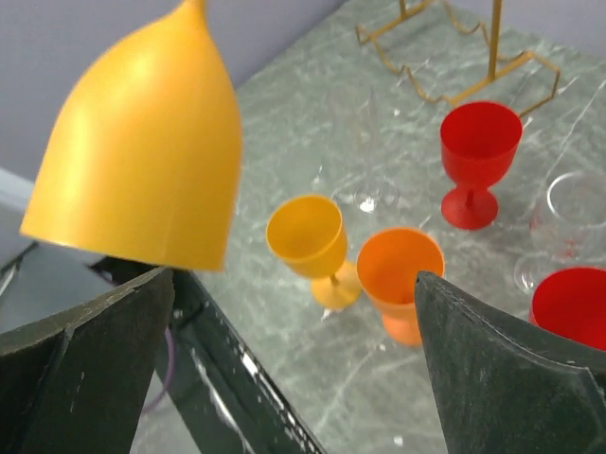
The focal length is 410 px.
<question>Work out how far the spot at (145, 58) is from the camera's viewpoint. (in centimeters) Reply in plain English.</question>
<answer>From the viewpoint of this photo, the spot at (145, 58) is 17.0 centimeters away.</answer>
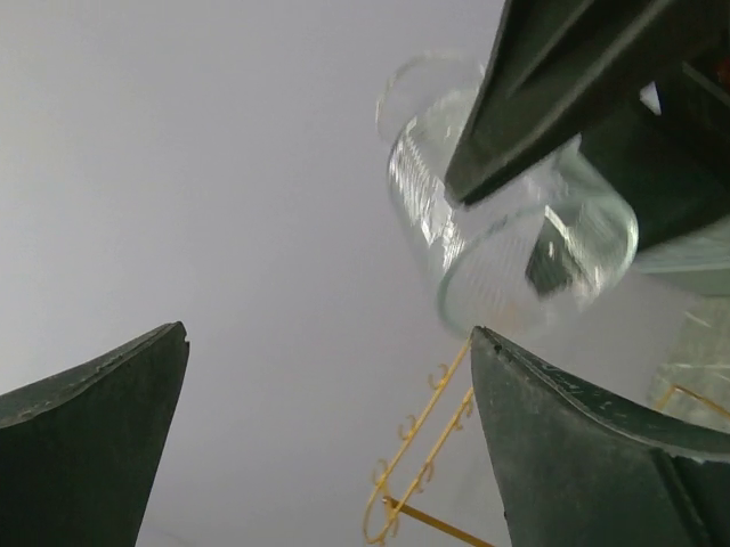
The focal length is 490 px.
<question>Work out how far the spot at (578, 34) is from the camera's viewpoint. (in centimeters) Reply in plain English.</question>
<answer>From the viewpoint of this photo, the spot at (578, 34) is 13.5 centimeters away.</answer>
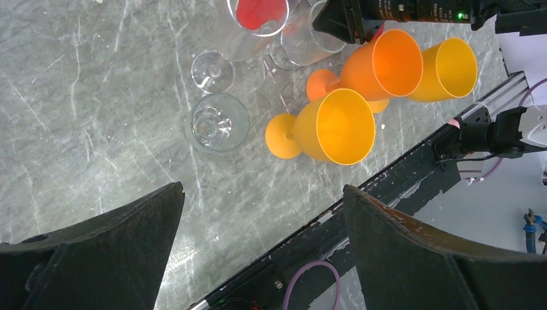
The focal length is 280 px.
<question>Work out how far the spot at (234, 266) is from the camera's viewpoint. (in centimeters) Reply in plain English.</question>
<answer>From the viewpoint of this photo, the spot at (234, 266) is 43.6 centimeters away.</answer>
